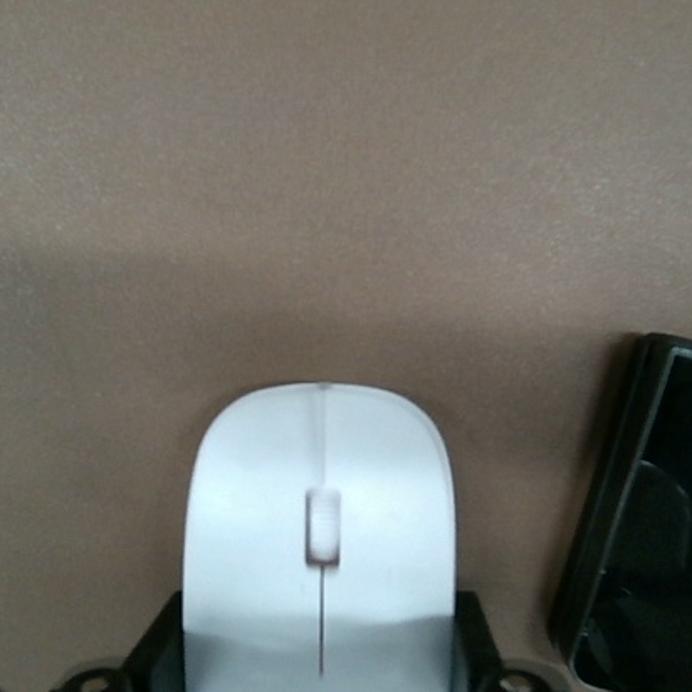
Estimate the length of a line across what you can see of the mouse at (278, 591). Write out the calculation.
Real size ~ 5.6 cm
Edges: (183, 591), (454, 591)
Size in the image = 454 - 183 = 271 px
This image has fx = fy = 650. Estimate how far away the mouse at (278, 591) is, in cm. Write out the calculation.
Distance = focal length * real size / size in the image = 650 * 5.6 / 271 = 13.4 cm
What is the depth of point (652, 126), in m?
0.14
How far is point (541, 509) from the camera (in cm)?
15.3
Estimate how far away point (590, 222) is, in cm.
14.2
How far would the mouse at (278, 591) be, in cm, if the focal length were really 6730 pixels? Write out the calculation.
Distance = focal length * real size / size in the image = 6730 * 5.6 / 271 = 139.1 cm
